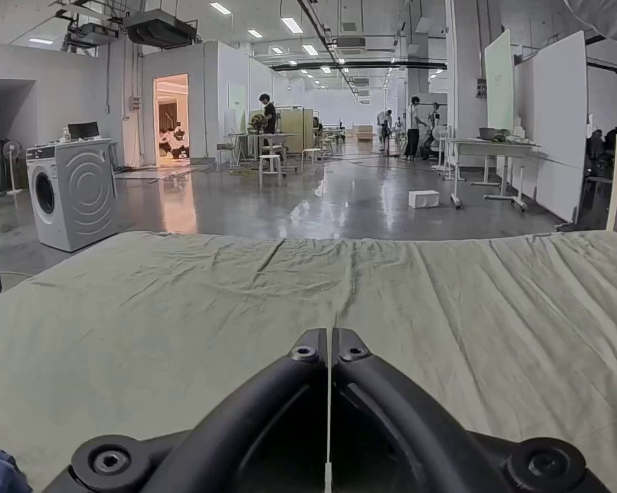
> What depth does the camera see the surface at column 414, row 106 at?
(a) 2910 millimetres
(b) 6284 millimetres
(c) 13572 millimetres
b
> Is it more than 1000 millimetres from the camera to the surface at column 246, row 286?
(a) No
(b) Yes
a
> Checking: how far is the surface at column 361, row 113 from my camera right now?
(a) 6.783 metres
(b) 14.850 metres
a
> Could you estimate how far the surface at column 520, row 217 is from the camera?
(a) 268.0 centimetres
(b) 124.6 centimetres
a
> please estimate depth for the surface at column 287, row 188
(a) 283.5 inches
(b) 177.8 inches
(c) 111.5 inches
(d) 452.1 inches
b
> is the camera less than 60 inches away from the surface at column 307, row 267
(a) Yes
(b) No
a
